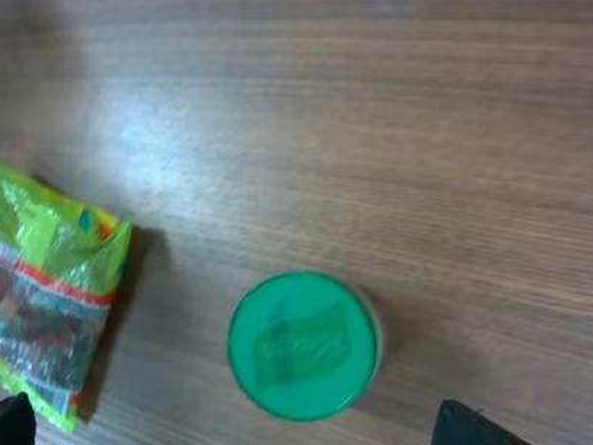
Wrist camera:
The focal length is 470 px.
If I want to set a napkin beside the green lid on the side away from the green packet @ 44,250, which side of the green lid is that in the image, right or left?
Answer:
right
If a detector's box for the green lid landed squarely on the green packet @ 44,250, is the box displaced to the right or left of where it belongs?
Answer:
left
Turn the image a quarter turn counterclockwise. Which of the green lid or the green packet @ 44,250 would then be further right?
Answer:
the green lid
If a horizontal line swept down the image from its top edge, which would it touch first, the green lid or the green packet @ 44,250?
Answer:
the green packet
